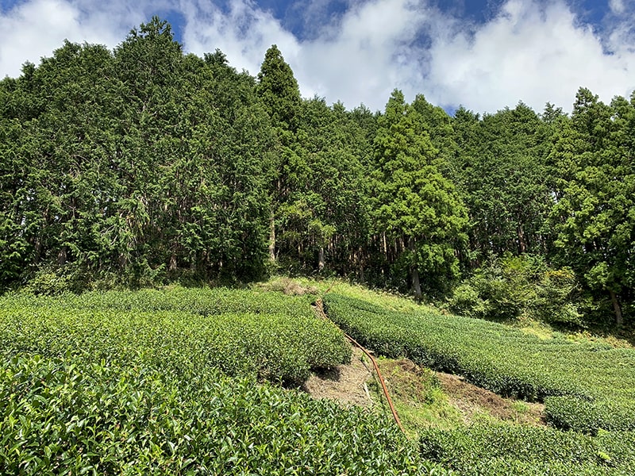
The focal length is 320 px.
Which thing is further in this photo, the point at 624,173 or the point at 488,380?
the point at 624,173

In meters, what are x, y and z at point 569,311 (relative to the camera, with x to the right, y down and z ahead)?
(13.07, 3.81, 16.66)

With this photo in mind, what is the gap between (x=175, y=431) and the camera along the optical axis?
2469 mm

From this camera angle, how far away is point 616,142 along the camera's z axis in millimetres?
17734

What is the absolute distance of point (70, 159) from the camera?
1353 cm

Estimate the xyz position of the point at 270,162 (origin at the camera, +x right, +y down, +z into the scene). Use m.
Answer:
(-2.63, -4.22, 17.88)

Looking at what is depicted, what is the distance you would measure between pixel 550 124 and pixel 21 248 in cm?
3637

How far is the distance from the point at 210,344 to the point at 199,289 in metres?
8.79

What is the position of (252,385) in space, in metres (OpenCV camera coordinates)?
(-0.90, 2.05, 4.46)

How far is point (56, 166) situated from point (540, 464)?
17811 millimetres

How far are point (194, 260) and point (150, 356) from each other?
1095 cm

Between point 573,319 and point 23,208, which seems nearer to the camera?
point 23,208

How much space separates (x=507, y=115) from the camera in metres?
28.9

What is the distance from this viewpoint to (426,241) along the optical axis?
1900 centimetres

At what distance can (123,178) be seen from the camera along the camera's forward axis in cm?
1416

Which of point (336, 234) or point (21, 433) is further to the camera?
point (336, 234)

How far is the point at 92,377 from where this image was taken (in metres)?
3.19

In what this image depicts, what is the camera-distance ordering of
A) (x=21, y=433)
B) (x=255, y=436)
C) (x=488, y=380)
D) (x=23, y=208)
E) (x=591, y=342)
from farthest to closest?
(x=591, y=342), (x=23, y=208), (x=488, y=380), (x=255, y=436), (x=21, y=433)

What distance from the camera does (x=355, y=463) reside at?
2.75 meters

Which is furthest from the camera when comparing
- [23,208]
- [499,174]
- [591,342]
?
[499,174]

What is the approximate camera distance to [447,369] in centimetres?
910

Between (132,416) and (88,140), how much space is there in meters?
15.3

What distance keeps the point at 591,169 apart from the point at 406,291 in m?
12.1
